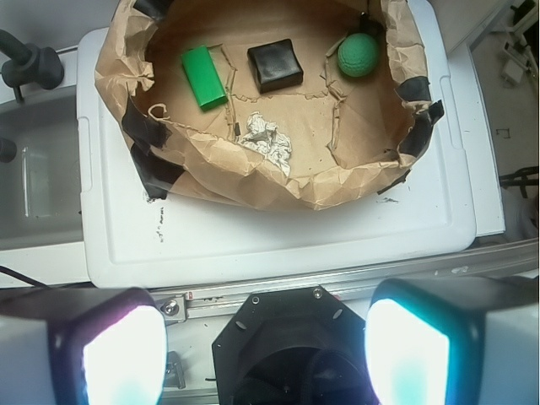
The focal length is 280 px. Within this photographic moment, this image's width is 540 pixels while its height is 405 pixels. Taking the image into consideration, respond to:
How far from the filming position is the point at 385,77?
0.270 metres

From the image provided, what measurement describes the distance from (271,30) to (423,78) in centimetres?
17.5

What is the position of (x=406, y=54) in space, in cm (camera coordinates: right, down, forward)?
(11.1, -11.3, 19.6)

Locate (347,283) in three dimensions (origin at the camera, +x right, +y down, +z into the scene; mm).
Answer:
(94, 79, 287)

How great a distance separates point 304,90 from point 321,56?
4.3 centimetres

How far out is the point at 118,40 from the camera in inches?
7.76

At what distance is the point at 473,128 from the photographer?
29.3cm

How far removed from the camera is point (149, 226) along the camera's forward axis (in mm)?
294

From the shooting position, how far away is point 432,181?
0.292 m

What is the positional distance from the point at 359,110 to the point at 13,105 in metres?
0.435

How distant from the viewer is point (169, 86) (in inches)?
11.64

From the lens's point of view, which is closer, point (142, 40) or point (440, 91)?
point (142, 40)

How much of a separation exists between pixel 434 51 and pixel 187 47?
0.276 metres

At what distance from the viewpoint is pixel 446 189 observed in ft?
0.952

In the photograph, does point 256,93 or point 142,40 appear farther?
point 256,93

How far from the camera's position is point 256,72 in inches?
11.20

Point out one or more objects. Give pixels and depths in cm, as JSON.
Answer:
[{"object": "green block", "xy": [203, 77], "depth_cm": 28.7}]
